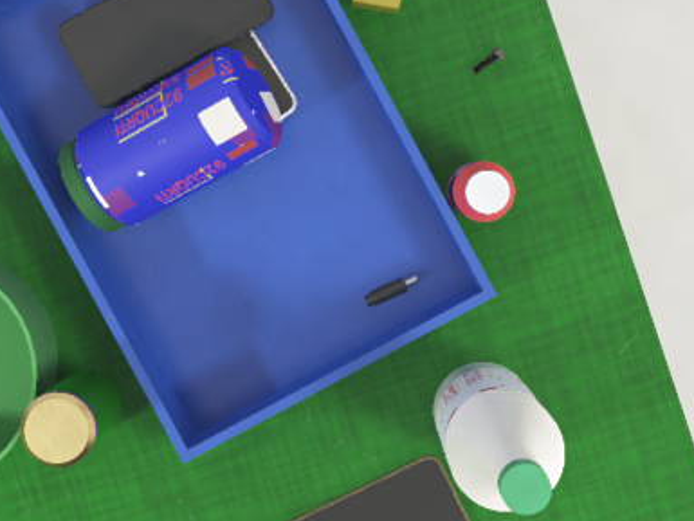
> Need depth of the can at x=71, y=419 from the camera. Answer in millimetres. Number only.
1072
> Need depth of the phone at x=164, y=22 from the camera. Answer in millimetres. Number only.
1161
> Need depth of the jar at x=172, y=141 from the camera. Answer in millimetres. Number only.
1093
